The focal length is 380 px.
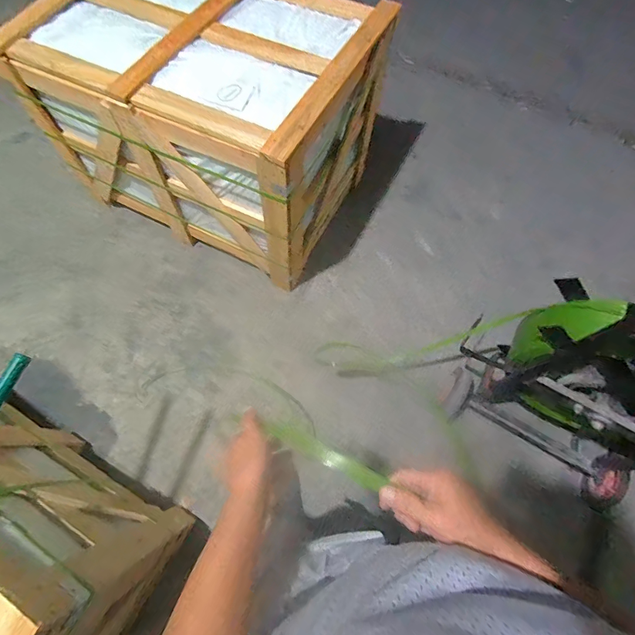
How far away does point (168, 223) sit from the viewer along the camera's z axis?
1.657 meters

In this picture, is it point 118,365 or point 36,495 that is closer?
point 36,495

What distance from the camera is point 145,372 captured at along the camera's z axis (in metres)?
1.448

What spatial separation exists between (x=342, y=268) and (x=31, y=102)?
1345 millimetres

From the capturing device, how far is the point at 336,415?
1.458 meters

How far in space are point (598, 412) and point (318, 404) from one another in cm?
83.8

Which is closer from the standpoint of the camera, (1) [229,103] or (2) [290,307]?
(1) [229,103]

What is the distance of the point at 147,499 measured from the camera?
124.7cm

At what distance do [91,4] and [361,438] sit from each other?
1.860 metres

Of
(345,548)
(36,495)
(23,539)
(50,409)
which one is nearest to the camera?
(345,548)

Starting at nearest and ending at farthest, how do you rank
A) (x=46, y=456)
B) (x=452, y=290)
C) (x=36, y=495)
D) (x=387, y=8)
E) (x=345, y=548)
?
(x=345, y=548)
(x=36, y=495)
(x=46, y=456)
(x=387, y=8)
(x=452, y=290)

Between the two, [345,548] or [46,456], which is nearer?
[345,548]

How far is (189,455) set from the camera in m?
1.343

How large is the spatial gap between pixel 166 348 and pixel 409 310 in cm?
105.9

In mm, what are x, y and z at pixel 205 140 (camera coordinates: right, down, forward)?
(-315, -497, 1004)

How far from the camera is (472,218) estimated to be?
1.891m

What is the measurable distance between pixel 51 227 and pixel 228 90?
125.1 centimetres

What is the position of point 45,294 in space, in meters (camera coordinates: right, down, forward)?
(-1.208, -0.102, 1.598)

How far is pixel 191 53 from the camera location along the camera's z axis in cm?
108.6

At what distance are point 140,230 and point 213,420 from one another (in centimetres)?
99.1

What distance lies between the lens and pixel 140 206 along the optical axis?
1664 mm

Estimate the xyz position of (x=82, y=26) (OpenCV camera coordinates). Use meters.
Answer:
(-0.825, -1.025, 1.203)

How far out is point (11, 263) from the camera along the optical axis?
65.49 inches
